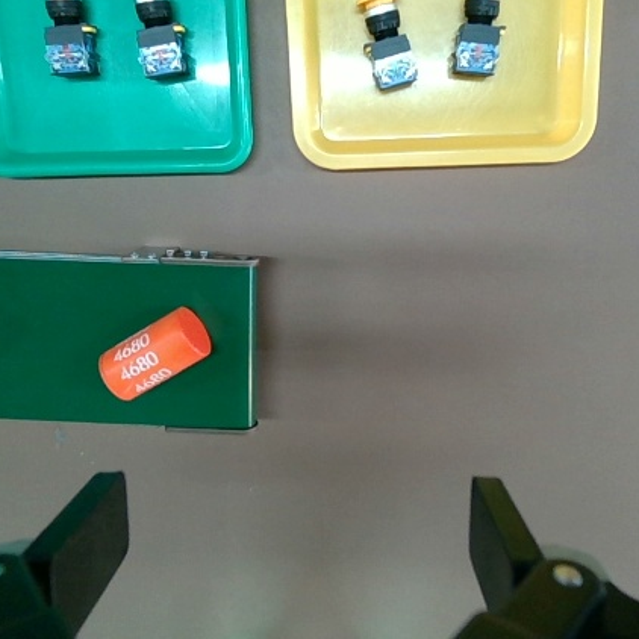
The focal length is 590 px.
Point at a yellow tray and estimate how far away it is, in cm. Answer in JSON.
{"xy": [532, 112], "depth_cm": 53.4}
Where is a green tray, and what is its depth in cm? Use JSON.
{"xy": [118, 123], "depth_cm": 53.9}
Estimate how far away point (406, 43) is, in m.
0.495
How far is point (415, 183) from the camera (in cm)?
54.6
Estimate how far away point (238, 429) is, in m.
0.530
